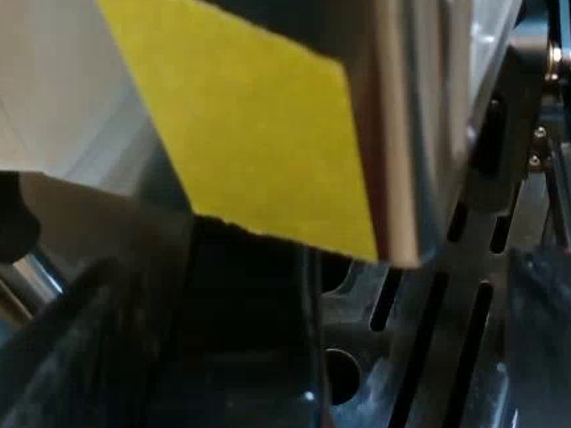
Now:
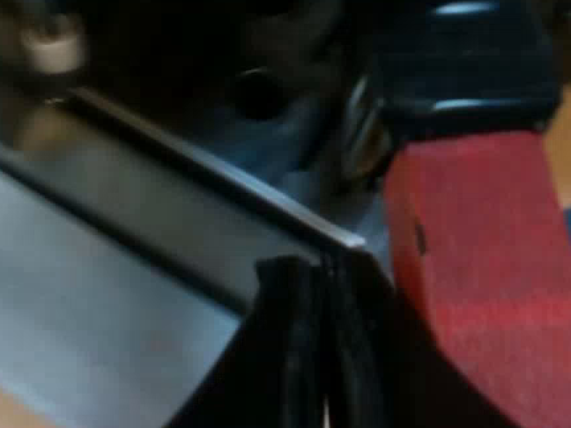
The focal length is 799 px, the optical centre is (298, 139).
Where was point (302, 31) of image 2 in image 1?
[348, 306]
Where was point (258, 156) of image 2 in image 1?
out of view
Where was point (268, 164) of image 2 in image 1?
out of view
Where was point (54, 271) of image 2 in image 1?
out of view
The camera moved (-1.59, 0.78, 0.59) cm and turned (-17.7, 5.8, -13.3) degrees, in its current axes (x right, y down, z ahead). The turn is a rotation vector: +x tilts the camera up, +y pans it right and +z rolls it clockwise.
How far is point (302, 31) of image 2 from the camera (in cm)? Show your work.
Match in image 1: (348, 306)
Lens distortion: small
Corrected for the turn = (348, 306) rotated by (17.7, -5.8, 13.3) degrees = (256, 56)
Shift in x = 256 − 302 = -46 px
Pixels from centre = 256 − 298 = -42 px
Depth = (focal length × move right − pixels from centre × move ahead) ÷ shift = (799 × (-1.59) − (-42) × 0.59) ÷ (-46) = (-1270.41 − (-24.78)) ÷ (-46) = -1245.63 ÷ (-46) = 27.1 cm
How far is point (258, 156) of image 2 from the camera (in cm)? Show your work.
Match in image 1: out of view, so can't triangulate
Estimated depth ≈ 25.5 cm
